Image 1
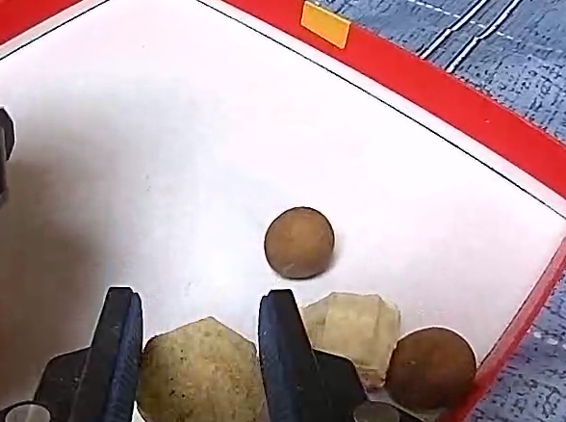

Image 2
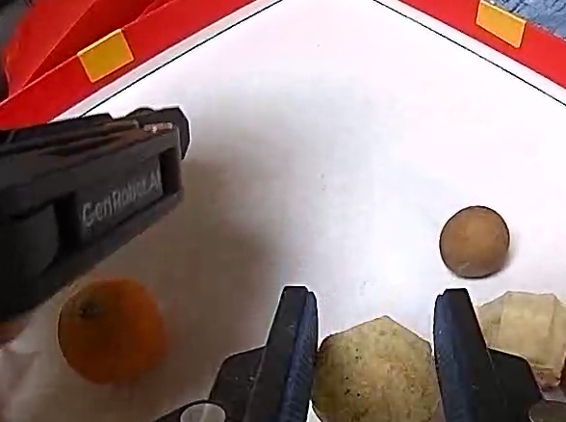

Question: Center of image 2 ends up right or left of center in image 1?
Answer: Left.

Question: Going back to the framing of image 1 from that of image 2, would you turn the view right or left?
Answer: Right.

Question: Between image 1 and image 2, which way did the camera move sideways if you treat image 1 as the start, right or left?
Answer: Left.

